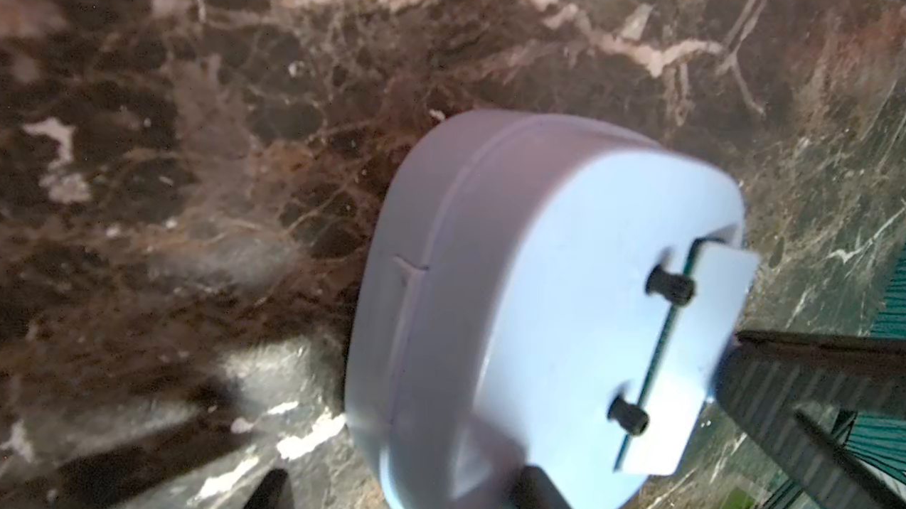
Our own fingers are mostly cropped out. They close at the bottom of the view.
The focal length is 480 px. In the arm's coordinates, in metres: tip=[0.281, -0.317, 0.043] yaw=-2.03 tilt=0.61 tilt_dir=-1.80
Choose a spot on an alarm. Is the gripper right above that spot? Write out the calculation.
Alarm: at (505, 325)
Going straight down, the gripper lands at: (399, 493)
Error right in the picture: about 0.011 m
Error up in the picture: about 0.039 m
Picture right, in the arm's axes = (cos(yaw), sin(yaw)) = (cos(-2.03), sin(-2.03)) = (-0.443, -0.896)
Picture up, in the arm's axes = (-sin(yaw), cos(yaw)) = (0.896, -0.443)
Move = error right * picture right + error up * picture up = 0.011 * (-0.443, -0.896) + 0.039 * (0.896, -0.443) = (0.030, -0.027) m
Target = tip + move = (0.281, -0.317) + (0.030, -0.027) = (0.311, -0.344) m
Length of the move = sqrt(0.030^2 + (-0.027)^2) = 0.040 m
Lined up (within 0.02 m)? 0.040 >= 0.02, so no
